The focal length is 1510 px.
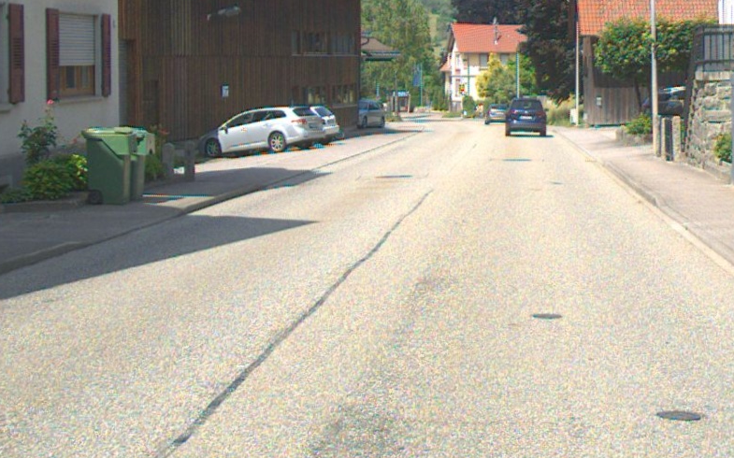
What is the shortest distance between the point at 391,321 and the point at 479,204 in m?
12.0

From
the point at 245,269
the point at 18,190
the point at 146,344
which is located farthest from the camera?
the point at 18,190

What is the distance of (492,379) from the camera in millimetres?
8498

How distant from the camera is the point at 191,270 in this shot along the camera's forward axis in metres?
14.3

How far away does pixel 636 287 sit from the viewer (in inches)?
500

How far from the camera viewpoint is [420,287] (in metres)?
12.6

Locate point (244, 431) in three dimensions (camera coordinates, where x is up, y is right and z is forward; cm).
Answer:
(-88, -55, 712)

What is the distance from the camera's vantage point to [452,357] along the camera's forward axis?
30.1 ft

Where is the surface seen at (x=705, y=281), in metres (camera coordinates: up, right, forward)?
(-0.45, 2.96, 13.09)

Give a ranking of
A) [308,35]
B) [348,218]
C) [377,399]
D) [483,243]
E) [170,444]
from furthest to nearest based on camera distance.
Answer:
[308,35] → [348,218] → [483,243] → [377,399] → [170,444]

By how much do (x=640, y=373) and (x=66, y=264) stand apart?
8286 millimetres

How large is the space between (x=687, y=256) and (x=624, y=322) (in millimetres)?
4868

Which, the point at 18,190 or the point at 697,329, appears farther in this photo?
the point at 18,190

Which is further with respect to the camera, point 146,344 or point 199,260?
point 199,260

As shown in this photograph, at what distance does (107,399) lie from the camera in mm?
8030

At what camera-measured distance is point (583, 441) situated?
7019 mm

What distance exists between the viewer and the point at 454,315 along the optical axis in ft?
36.2

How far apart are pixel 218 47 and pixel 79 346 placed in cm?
4998

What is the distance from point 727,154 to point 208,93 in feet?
105

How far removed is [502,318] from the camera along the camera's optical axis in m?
10.8

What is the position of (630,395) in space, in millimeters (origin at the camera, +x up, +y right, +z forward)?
(-849, 1403, 8036)

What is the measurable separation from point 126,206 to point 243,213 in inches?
74.9

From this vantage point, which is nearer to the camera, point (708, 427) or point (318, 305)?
point (708, 427)
